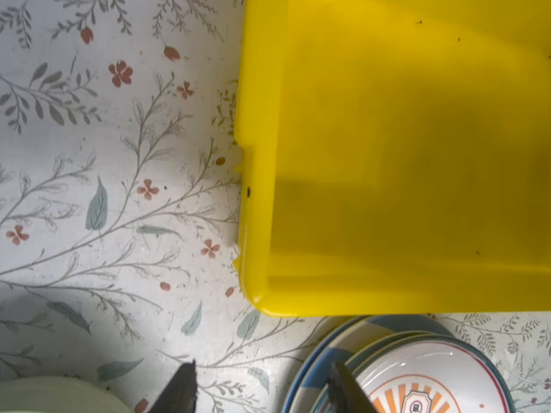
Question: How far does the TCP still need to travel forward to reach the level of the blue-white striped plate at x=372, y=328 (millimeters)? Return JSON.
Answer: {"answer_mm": 120}

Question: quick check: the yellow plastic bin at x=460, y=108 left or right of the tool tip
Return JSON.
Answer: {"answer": "right"}

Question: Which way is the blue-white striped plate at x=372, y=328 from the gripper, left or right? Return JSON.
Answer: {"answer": "right"}

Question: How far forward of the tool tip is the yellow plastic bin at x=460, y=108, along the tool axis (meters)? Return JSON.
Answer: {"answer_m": 0.232}

